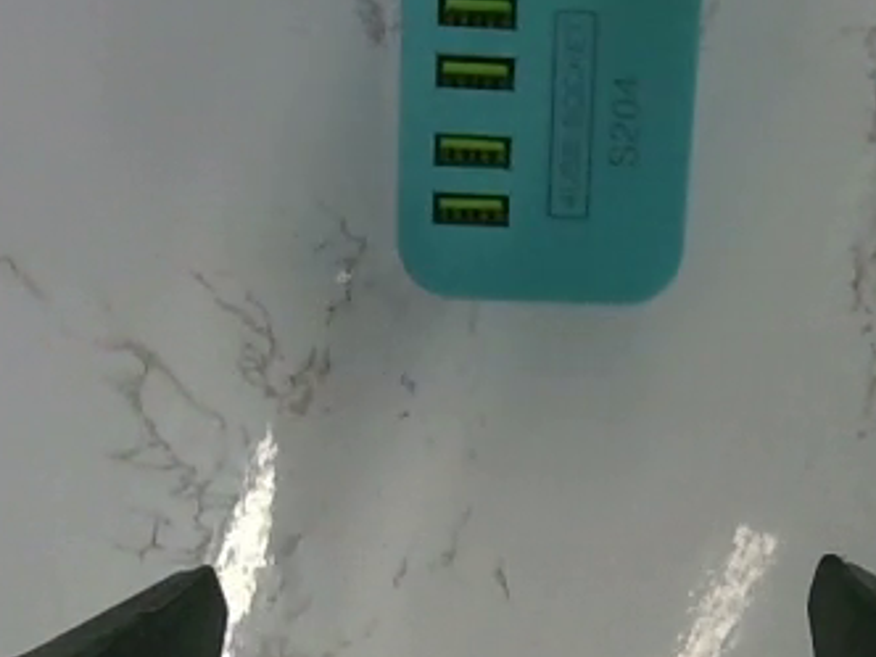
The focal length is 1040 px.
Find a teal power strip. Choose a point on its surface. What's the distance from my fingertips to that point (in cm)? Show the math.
Where the fingertips would meet: at (512, 592), depth ≈ 14.9 cm
Teal power strip: at (547, 96), depth ≈ 16.8 cm
Ahead = object depth - fingertip depth = 16.8 - 14.9 = 1.9 cm
Right of the fingertips ≈ 0.5 cm
Down from the fingertips ≈ -7.8 cm
Straight-line distance = √(ahead² + right² + down²) = √(1.9² + 0.5² + (-7.8)²) = 8.0 cm
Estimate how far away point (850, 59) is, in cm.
19.8
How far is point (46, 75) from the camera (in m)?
0.191
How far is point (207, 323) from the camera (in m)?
0.204
